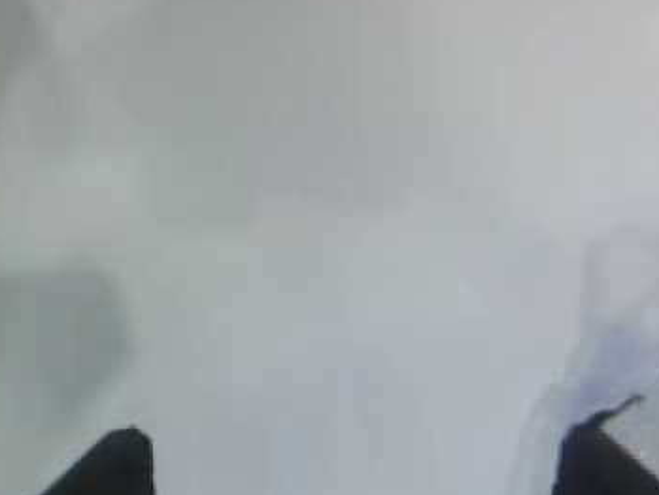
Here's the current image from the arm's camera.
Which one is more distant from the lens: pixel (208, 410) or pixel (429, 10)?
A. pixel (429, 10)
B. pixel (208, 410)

A

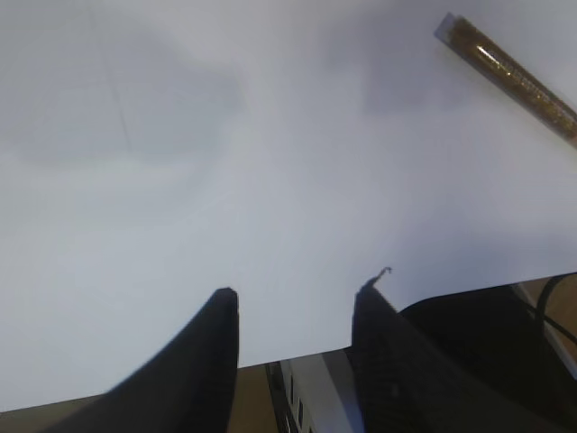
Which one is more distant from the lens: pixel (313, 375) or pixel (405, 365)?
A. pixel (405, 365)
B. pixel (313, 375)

B

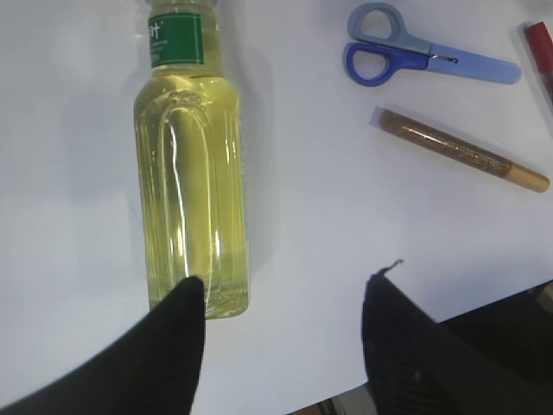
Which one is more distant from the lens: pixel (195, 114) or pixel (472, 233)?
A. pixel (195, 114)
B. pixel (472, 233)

B

